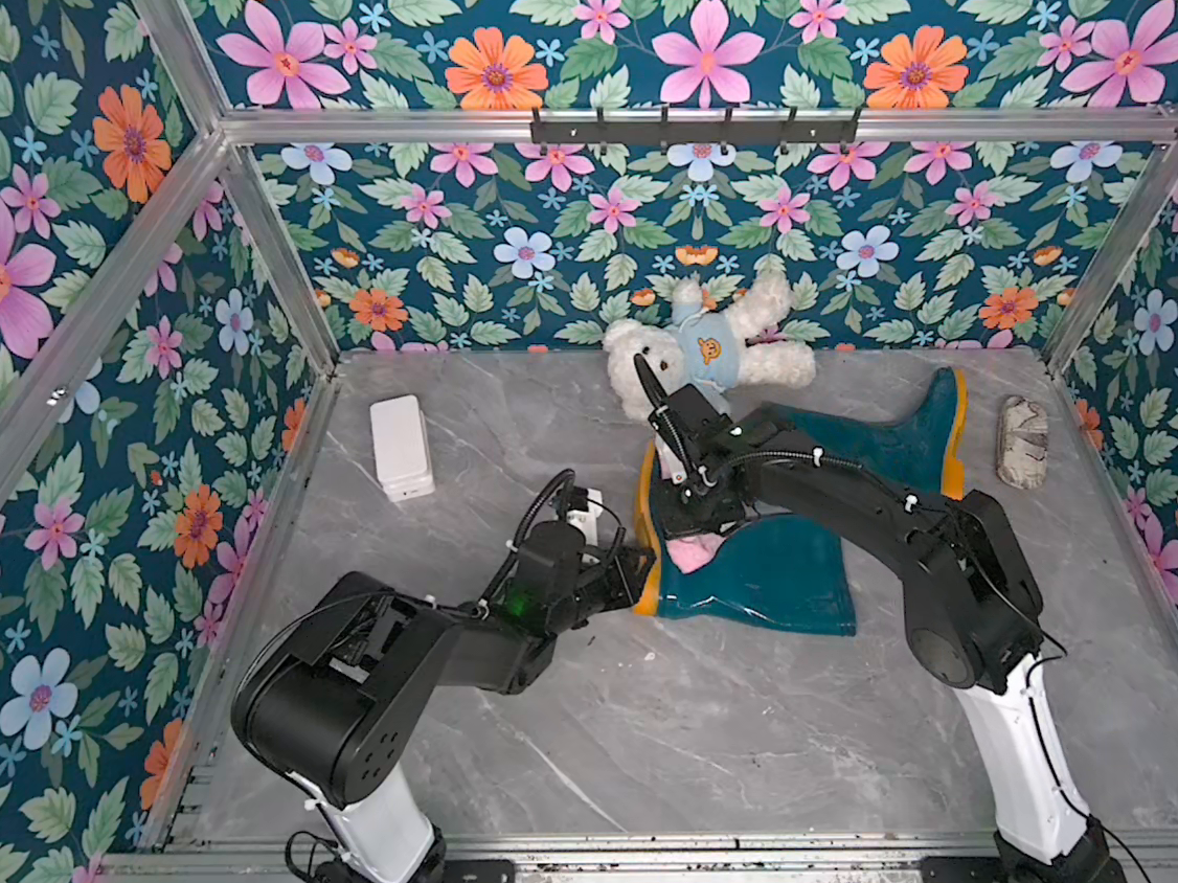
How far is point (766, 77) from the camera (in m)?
0.92
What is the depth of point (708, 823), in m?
0.81
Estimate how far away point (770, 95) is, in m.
0.94
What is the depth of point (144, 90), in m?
0.85
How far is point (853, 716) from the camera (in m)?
0.87
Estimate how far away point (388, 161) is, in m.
1.00
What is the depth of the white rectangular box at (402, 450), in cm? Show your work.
Edges: (395, 397), (410, 502)
Physical size ≈ 15.5 cm
Size in the image = √((410 − 395)² + (502 − 397)²) = 106 px
Focal length ≈ 770 px
Depth = focal length × physical size / size in the image = 770 × 15.5 / 106 = 112.6 cm
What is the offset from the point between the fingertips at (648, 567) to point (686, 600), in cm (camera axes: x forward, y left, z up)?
-3.0, -4.6, -3.3
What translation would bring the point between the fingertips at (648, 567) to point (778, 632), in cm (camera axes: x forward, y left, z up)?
-0.6, -16.0, -7.8
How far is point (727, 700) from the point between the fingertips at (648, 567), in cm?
17.9
